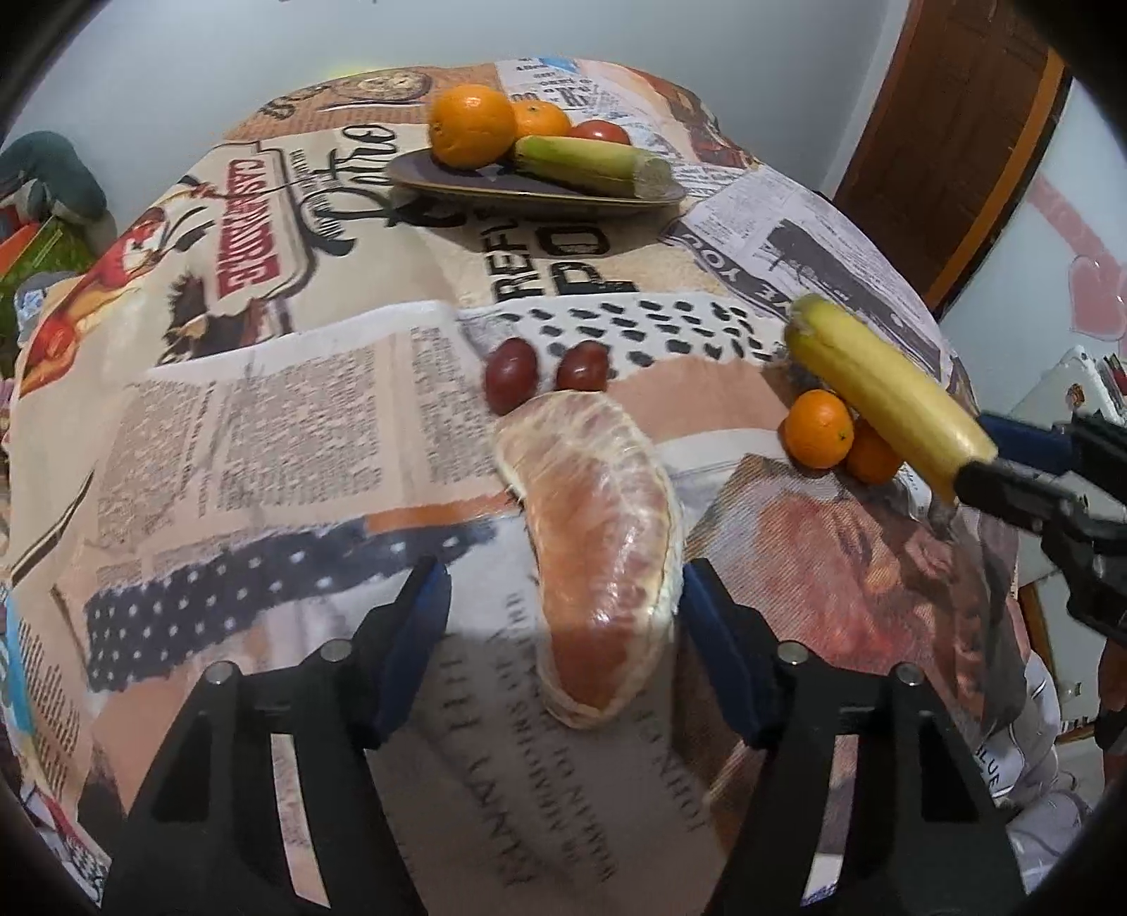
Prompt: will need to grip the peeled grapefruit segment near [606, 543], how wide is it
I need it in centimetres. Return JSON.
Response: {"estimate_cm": 4.2}

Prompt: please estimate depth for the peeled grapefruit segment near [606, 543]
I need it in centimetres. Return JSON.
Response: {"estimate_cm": 11.4}

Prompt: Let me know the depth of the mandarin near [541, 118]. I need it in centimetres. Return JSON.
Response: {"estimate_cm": 25.0}

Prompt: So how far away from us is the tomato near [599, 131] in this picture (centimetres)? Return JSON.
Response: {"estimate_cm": 25.0}

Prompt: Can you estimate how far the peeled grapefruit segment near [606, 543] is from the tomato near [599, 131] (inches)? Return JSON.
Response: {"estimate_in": 11.5}

